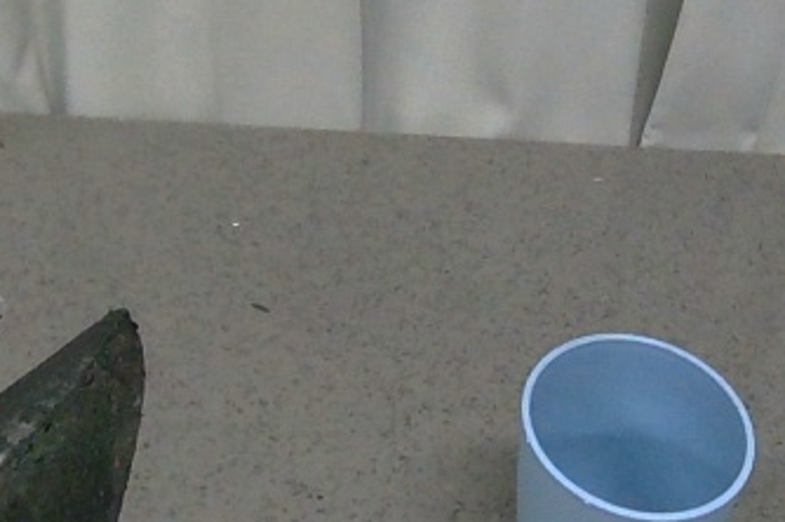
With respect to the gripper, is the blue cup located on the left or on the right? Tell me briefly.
I'd say right.

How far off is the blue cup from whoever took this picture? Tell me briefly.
Looks like 36.9 centimeters.

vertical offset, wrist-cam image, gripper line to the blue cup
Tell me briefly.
You need 20.6 centimeters down.

